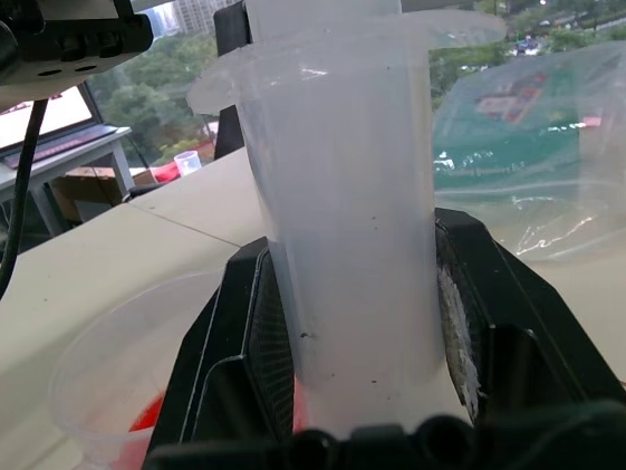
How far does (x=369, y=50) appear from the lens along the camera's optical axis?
66 mm

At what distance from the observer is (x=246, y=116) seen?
74 mm

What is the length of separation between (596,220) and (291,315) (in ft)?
1.02

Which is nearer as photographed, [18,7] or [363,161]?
[363,161]

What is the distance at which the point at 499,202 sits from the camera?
33.5 cm

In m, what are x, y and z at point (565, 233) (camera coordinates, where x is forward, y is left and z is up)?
(0.322, -0.185, 0.001)

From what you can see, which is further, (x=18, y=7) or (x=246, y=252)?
(x=18, y=7)

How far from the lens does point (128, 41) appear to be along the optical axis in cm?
14.8

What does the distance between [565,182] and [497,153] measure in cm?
5.8

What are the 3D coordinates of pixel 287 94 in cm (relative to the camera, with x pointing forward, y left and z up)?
(6.9, 0.4, 2.2)

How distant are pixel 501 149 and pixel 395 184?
326 millimetres

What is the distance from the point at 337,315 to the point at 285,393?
0.052 feet

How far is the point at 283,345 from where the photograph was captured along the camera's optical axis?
0.263 feet

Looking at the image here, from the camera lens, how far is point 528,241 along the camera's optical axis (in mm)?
328

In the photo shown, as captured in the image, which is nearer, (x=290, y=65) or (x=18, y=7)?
(x=290, y=65)

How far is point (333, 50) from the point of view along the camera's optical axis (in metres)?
0.07

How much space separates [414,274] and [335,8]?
0.152ft

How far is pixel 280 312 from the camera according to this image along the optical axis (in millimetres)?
81

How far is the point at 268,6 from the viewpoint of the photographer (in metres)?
0.07

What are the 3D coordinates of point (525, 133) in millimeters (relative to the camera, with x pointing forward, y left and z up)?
(356, -173, 83)
